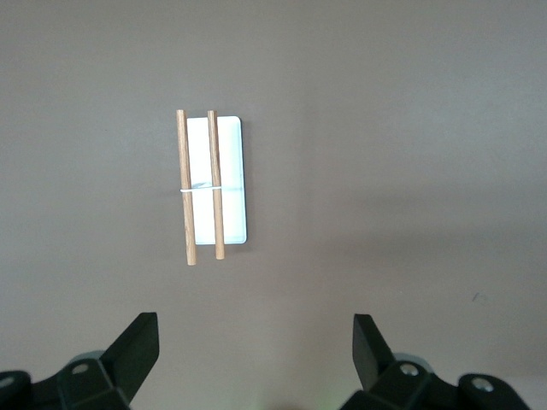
The actual distance between the surface at x=247, y=170 and the surface at x=432, y=97 is close to 0.37 meters.
The depth of the hanging rack near x=214, y=183 is 0.54 meters.
The estimated depth of the surface at x=421, y=276 from the camera is 0.65 meters.
The surface at x=432, y=97 lies at roughly 0.60 meters from the camera.
The depth at the surface at x=332, y=311 is 0.67 meters.
The surface at x=167, y=255 has a depth from the camera of 0.67 meters.
